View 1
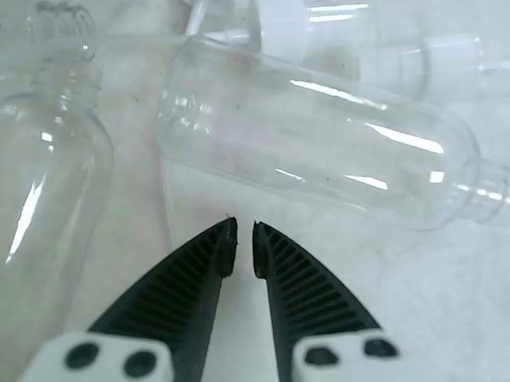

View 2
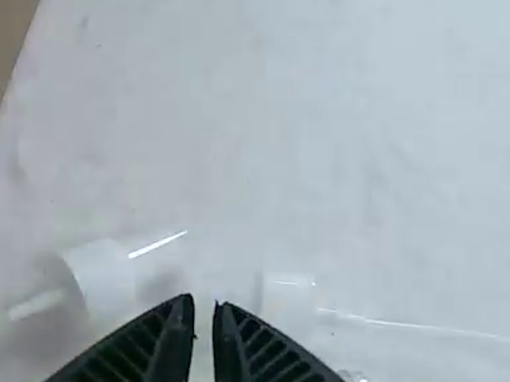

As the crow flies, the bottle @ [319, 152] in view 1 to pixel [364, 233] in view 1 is 4.6 centimetres.
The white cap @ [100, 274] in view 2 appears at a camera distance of 19.8 centimetres.
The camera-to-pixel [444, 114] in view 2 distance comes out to 29.2 centimetres.
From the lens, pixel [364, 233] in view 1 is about 17.8 centimetres away.
